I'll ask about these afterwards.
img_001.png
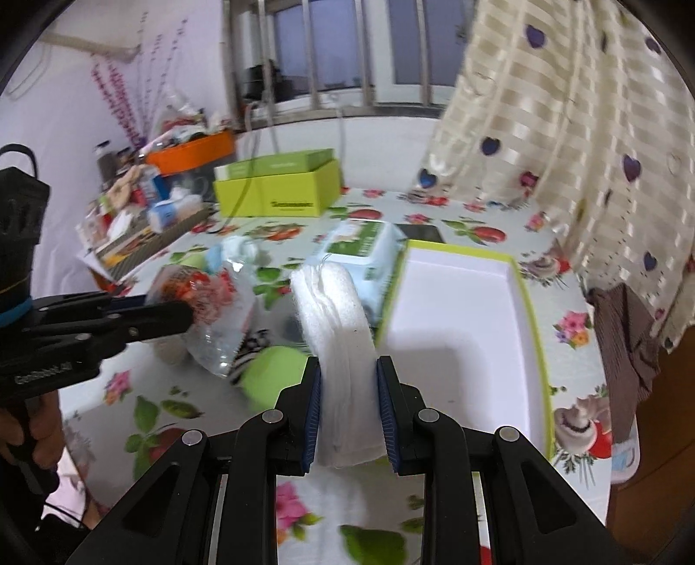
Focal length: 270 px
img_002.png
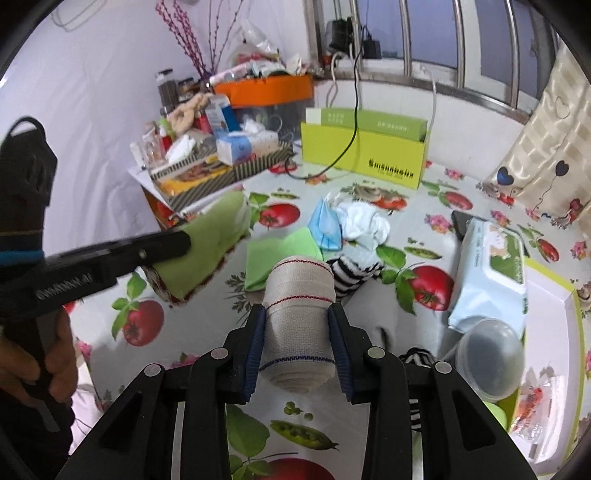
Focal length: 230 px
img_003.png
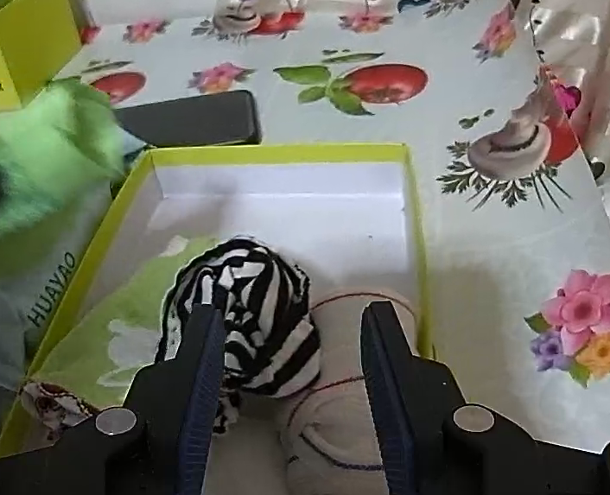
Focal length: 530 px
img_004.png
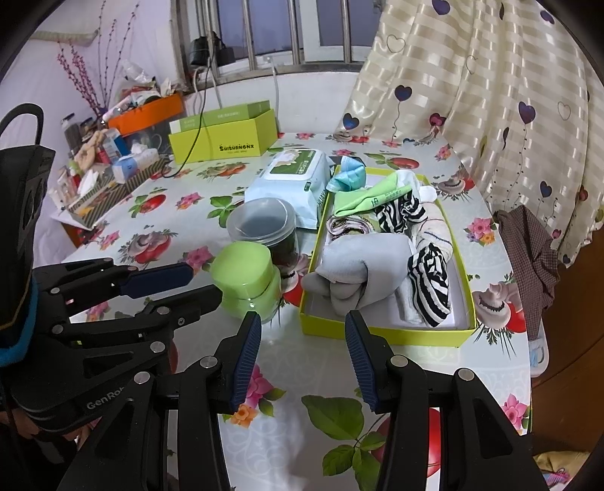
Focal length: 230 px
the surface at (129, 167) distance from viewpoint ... 49.8 centimeters
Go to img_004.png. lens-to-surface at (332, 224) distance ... 24.4 centimeters
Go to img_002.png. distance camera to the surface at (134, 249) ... 11.3 centimeters
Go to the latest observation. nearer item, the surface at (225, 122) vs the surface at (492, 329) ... the surface at (492, 329)
